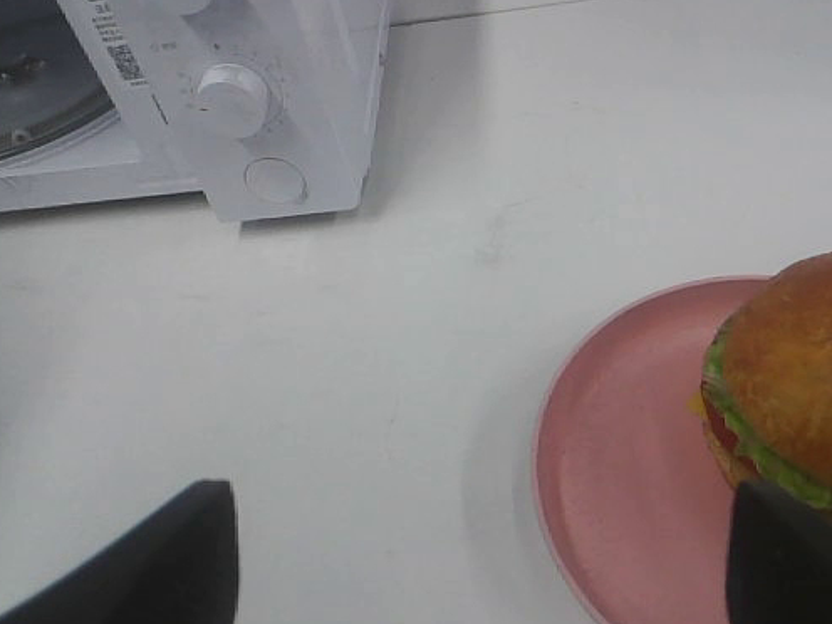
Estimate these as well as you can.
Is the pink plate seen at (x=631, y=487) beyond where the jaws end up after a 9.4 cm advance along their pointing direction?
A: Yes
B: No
A
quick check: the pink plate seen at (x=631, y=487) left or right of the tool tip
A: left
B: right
B
